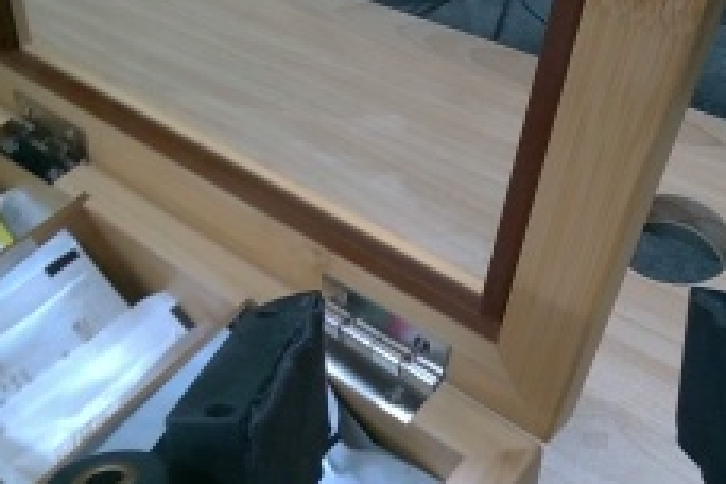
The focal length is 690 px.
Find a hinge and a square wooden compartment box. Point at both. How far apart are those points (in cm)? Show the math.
Hinge: pixel (386, 361), depth ≈ 16.3 cm
Square wooden compartment box: pixel (329, 141), depth ≈ 32.7 cm
Offset across the image ≈ 9.7 cm
Depth offset = 32.7 - 16.3 = 16.4 cm
Total distance = √(offset across the image² + depth offset²) = √(9.7² + 16.4²) = 19.1 cm
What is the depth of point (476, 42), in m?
0.38
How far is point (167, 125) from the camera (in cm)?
19.3
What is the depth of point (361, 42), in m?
0.38
